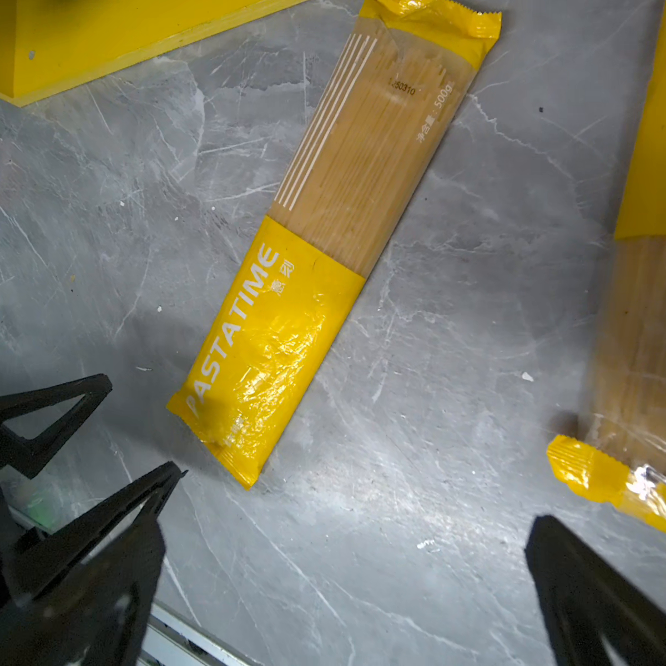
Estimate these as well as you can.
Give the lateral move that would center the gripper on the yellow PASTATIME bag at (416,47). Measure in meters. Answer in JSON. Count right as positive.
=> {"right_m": 0.045}
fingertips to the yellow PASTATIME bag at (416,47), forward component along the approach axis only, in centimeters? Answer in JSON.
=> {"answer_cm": 20.0}
